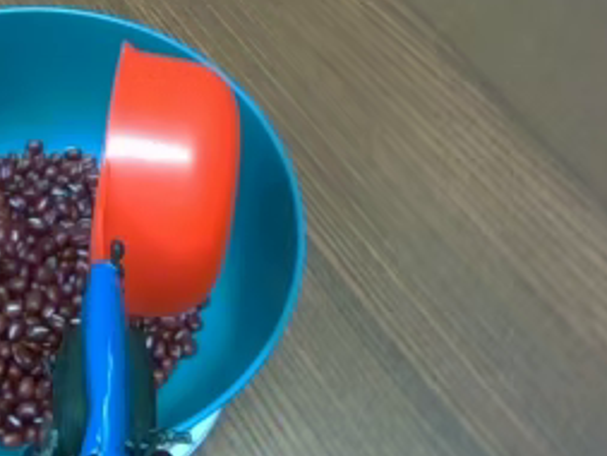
From the surface at 17,25, how far is the surface at 413,445, in meters? Round it.
Answer: about 0.24m
From the surface at 243,399, how far is the surface at 375,27, in meters? Round it.
Answer: about 0.25m
From the surface at 125,39, how far is the surface at 418,210, in meters? Round it.
Answer: about 0.19m
How far off is the surface at 375,27 from whoever took this picture, in meters? Round it.
Answer: about 0.48m
Out of the surface at 413,445 and the surface at 529,265, which one is the farther away?
Answer: the surface at 529,265
Tell me the distance from the viewpoint to the surface at 17,25. (Unit: meters) Round it.
Answer: about 0.27m
